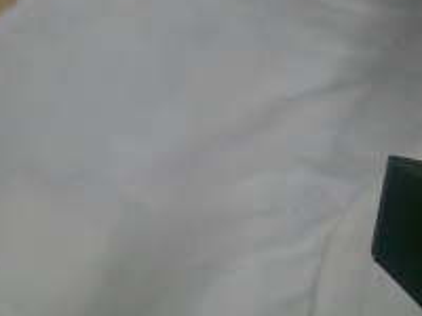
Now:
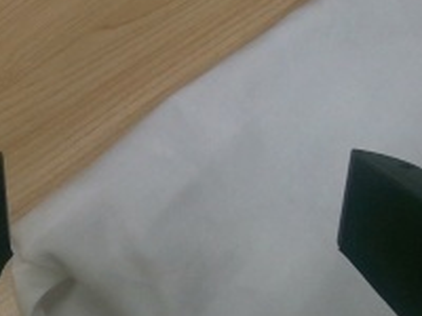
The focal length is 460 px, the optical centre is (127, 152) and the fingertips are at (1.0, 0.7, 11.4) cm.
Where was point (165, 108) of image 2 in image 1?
out of view
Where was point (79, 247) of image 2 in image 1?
out of view
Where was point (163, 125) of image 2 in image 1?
out of view
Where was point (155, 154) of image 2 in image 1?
out of view
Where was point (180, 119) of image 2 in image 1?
out of view
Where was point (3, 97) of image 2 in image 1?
out of view
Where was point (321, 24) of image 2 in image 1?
[23, 20]
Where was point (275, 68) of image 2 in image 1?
out of view
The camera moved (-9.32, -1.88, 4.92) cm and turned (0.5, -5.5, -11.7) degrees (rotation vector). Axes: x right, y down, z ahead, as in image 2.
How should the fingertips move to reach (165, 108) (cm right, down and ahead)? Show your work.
Match in image 1: out of view, so can't triangulate
Depth ≈ 15.6 cm
Right of the camera = (x − centre x) × depth / focal length = (165 − 127) × 15.6 / 460 = 1.3 cm
Down from the camera = (y − centre y) × depth / focal length = (108 − 152) × 15.6 / 460 = -1.5 cm
From the fingertips = (right, down, depth) − fingertips = (1.3, -1.5, 15.6) − (1.0, 0.7, 11.4) = (0.3, -2.2, 4.2) cm
Is that point where the fingertips would close? no
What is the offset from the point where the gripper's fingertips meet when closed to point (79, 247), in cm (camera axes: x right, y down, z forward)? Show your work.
Match in image 1: out of view, so can't triangulate
Depth ≈ 14.3 cm
Right of the camera = (x − centre x) × depth / focal length = (79 − 127) × 14.3 / 460 = -1.5 cm
Down from the camera = (y − centre y) × depth / focal length = (247 − 152) × 14.3 / 460 = 3.0 cm
From the fingertips = (right, down, depth) − fingertips = (-1.5, 3.0, 14.3) − (1.0, 0.7, 11.4) = (-2.5, 2.3, 2.9) cm
Is that point where the fingertips would close? no
